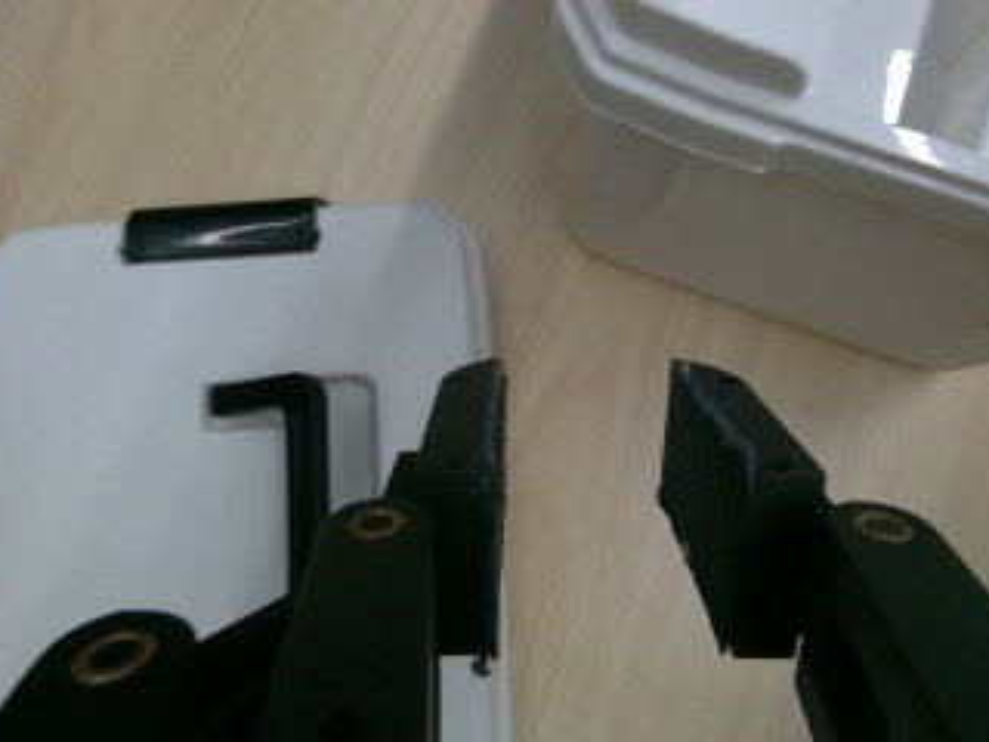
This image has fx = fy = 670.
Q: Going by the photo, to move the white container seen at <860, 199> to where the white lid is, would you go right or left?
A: Left.
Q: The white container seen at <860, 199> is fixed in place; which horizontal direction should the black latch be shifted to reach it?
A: Right.
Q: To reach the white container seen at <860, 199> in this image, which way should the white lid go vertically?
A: Up.
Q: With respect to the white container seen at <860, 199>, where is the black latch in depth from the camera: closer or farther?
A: Farther.
